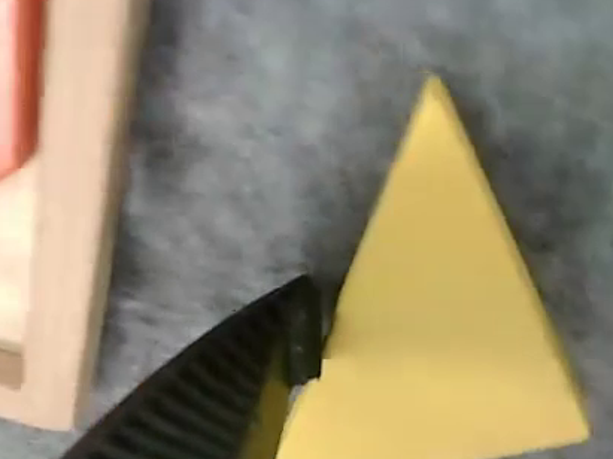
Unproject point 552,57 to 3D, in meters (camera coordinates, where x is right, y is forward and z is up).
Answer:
(0.035, 0.092, 0.025)

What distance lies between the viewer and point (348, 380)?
4.77 inches

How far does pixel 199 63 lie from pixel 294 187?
0.024 meters

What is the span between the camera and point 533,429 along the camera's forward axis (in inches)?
4.67

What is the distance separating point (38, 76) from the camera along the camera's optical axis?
9.8 centimetres

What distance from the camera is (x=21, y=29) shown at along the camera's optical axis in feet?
0.302

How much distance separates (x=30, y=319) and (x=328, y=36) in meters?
0.072

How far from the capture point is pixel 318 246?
0.380 feet

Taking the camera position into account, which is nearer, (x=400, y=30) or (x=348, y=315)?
(x=400, y=30)

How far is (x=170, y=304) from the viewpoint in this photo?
127 mm

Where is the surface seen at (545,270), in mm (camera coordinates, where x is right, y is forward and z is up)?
(41, 112, -7)

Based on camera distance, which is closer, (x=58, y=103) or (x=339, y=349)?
(x=58, y=103)

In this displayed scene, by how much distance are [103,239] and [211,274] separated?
0.020 meters

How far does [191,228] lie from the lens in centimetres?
11.8

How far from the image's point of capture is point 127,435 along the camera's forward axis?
9.1 cm

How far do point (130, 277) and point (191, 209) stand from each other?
0.065 feet

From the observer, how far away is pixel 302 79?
0.328ft

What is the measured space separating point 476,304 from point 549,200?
0.021m

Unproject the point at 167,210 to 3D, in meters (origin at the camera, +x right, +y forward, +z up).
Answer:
(-0.023, 0.116, 0.003)

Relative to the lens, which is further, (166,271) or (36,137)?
(166,271)
